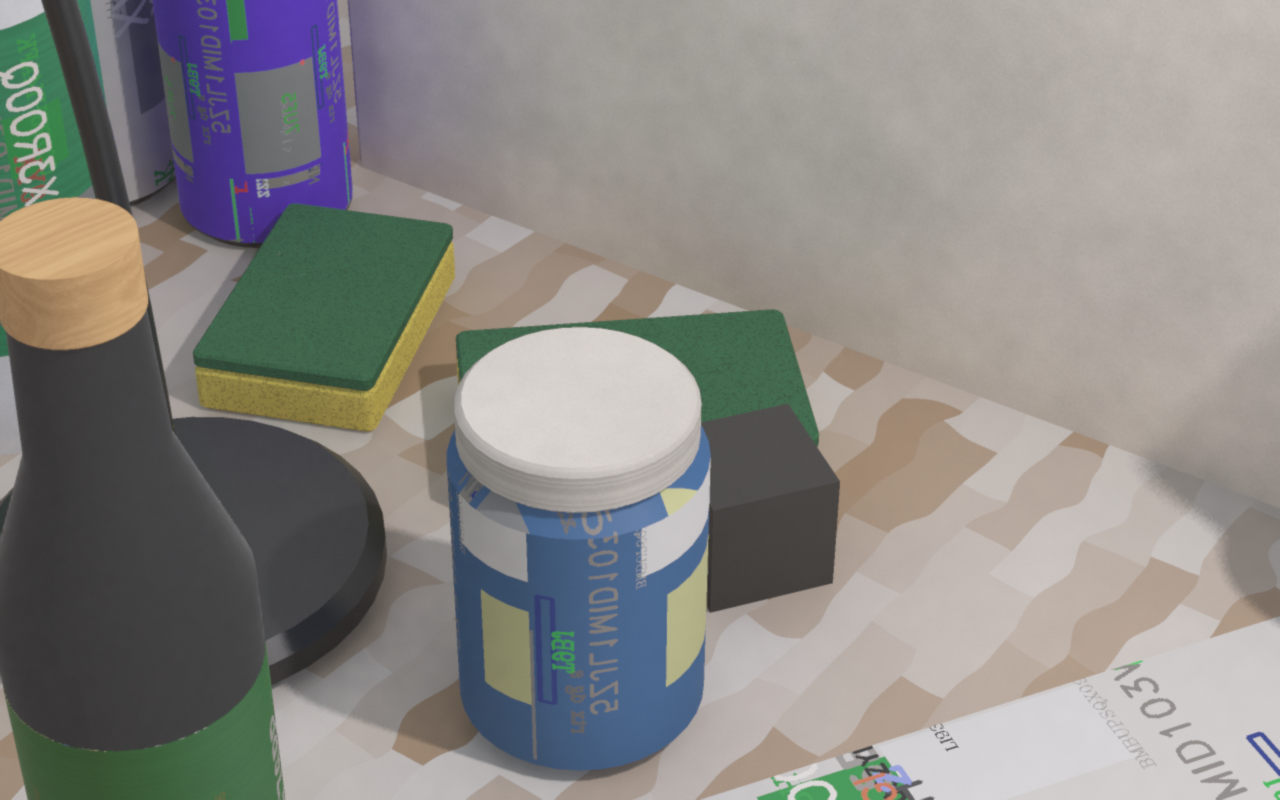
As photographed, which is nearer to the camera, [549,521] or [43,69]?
[549,521]

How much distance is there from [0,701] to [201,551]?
0.213 metres

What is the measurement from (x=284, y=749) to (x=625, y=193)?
27.0 centimetres

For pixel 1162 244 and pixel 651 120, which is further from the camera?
pixel 651 120

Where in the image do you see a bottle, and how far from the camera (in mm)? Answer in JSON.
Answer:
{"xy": [117, 544], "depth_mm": 500}

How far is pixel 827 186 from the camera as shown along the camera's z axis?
0.807 meters

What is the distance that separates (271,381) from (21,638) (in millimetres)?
289

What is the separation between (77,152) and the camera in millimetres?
746

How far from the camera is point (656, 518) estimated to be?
2.038 feet

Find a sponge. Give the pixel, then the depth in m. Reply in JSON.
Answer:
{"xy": [326, 317], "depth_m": 0.812}

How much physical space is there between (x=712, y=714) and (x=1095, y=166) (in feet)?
0.693

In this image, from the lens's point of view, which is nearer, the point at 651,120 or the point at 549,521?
the point at 549,521

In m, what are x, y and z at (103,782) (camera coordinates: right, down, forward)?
(-0.120, 0.086, 0.528)

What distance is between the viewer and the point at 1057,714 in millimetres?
694

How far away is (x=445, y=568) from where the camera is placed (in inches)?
29.33

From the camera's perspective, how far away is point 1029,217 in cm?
76.6

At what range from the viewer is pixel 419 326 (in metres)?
0.833

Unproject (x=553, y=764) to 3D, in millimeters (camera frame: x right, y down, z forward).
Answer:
(-24, 103, 667)

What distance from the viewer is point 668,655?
0.654 metres
